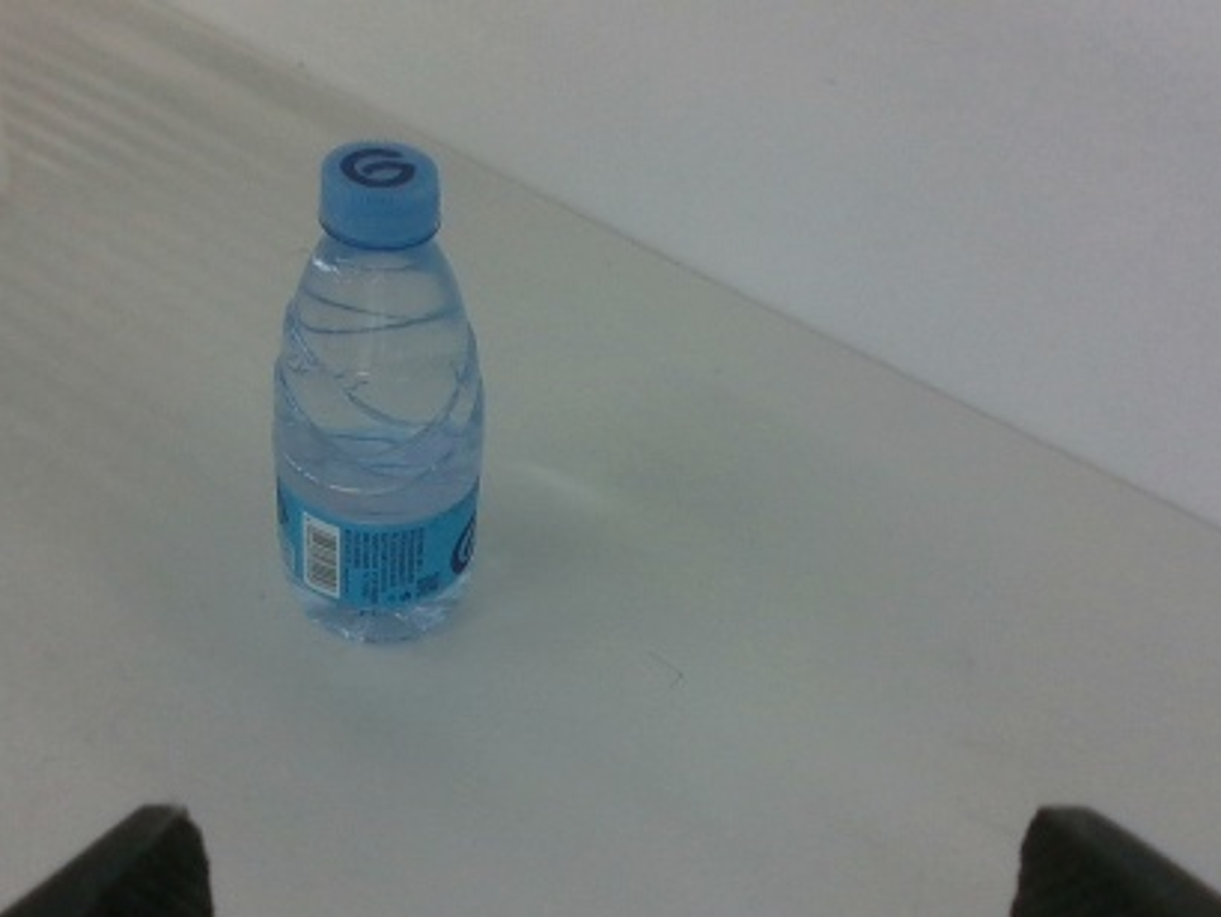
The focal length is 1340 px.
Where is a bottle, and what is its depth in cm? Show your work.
Position in the image: (385, 403)
Edge pixels: (272, 391), (483, 391)
Span in the image = 483 - 272 = 211 px
Physical span: about 6.2 cm
Distance from the camera = focal length * physical span / span in the image = 1340 * 6.2 / 211 = 39.4 cm
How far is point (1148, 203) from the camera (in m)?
0.500
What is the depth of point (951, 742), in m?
0.457
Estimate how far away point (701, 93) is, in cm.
59.1
